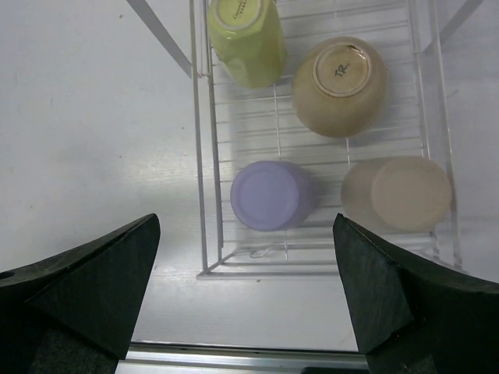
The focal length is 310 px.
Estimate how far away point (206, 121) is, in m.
0.457
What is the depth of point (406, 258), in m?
0.093
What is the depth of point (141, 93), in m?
0.478
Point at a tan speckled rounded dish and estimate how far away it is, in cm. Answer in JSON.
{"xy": [340, 83], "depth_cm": 31.8}
